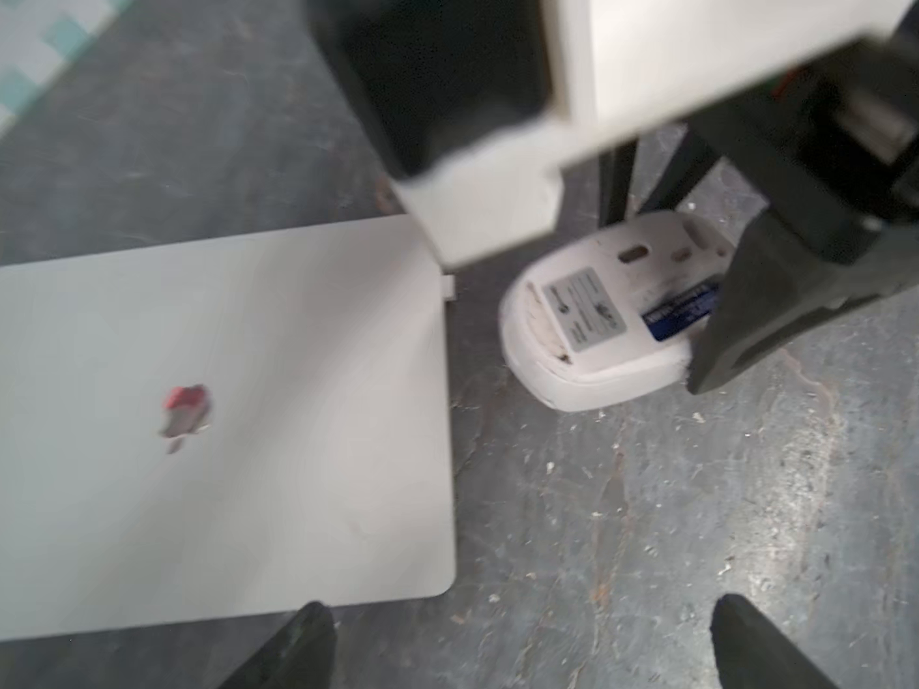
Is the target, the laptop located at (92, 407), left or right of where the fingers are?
Left.
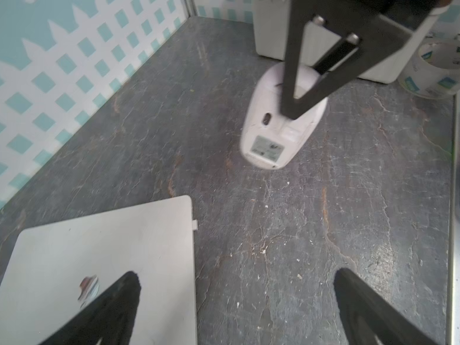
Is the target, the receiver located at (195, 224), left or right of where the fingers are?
Left.
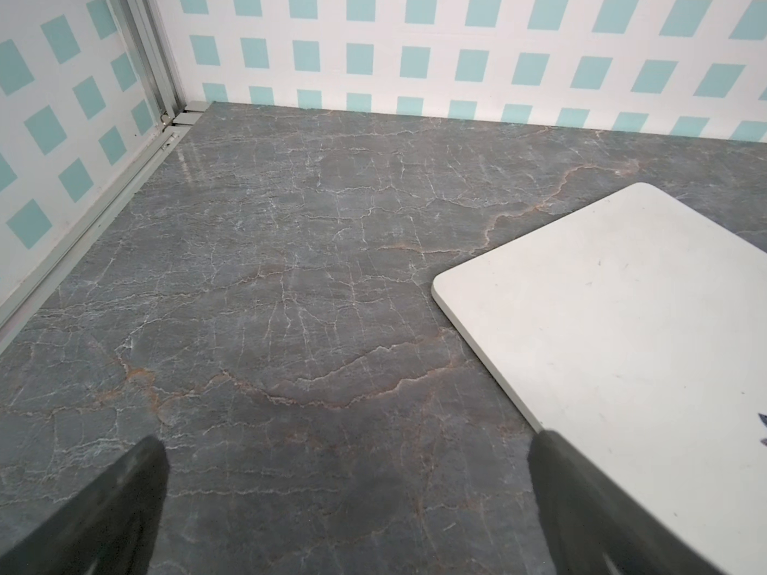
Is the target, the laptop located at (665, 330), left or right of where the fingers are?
Right.
